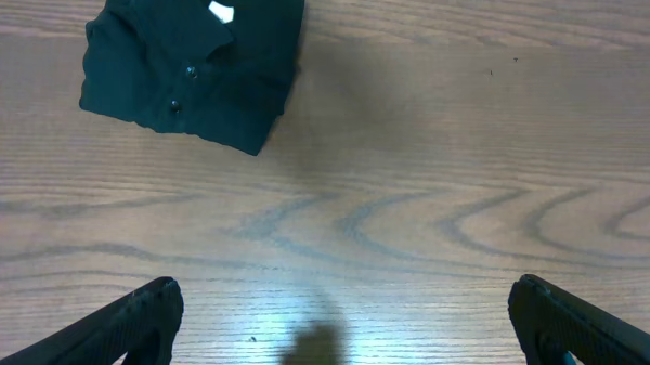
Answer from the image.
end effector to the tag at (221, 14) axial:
34.3 centimetres
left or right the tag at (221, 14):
left
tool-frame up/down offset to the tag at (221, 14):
5.7 centimetres up
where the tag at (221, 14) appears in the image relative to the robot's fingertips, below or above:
above
